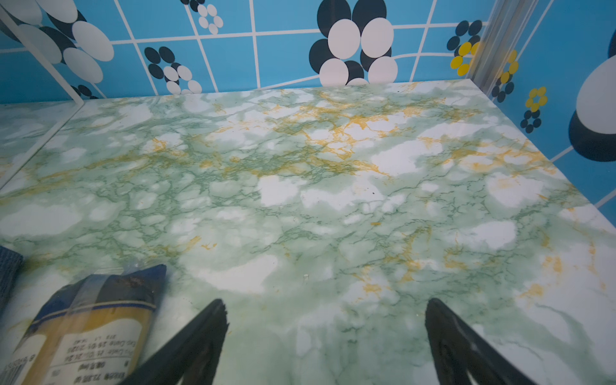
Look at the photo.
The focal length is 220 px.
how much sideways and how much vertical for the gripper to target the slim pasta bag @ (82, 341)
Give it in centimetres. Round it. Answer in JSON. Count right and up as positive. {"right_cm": -14, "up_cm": -5}
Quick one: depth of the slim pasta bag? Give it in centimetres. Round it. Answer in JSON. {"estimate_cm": 13}
